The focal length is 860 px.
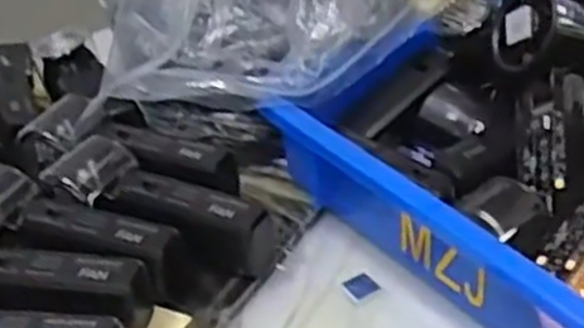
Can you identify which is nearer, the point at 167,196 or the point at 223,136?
the point at 167,196

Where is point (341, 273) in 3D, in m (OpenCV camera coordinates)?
(0.032, 0.070, 0.548)

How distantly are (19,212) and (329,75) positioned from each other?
0.221m

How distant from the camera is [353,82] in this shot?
1.957 ft

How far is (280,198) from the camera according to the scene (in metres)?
0.614

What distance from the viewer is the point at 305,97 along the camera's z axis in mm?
579

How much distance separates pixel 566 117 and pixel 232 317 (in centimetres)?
23.8

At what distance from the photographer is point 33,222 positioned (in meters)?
0.538

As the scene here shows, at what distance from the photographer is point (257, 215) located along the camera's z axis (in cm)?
53.1

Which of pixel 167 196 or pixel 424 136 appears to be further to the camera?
pixel 424 136

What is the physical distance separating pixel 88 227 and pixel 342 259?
6.35 inches

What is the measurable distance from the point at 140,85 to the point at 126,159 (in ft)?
0.176

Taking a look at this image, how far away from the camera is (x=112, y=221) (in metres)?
0.533

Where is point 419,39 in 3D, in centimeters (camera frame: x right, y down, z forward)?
(9.6, -9.2, 64.5)

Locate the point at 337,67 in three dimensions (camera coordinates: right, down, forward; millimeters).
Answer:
(31, -64, 578)

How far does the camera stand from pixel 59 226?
0.529m

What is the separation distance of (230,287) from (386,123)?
0.569ft

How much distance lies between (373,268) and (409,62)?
17.8 cm

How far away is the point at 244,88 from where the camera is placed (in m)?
0.580

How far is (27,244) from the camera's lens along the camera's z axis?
0.531m
